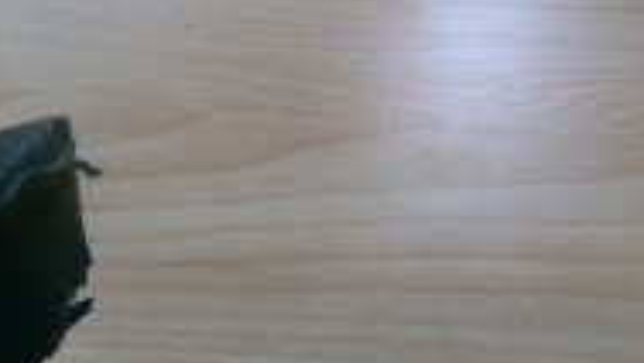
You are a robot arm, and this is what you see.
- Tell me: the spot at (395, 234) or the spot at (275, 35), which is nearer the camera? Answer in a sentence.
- That would be the spot at (395, 234).
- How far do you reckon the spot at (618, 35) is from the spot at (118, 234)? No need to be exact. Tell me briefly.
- roughly 6 inches
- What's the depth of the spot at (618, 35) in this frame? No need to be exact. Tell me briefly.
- About 9 inches from the camera.
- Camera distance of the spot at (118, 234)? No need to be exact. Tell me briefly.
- Close to 7 inches.
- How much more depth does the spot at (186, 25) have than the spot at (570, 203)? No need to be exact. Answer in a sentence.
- The spot at (186, 25) sits 2 inches further back.
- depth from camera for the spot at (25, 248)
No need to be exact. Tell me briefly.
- 3 inches or so.
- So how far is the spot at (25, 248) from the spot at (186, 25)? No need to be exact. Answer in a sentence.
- It comes to 7 inches.
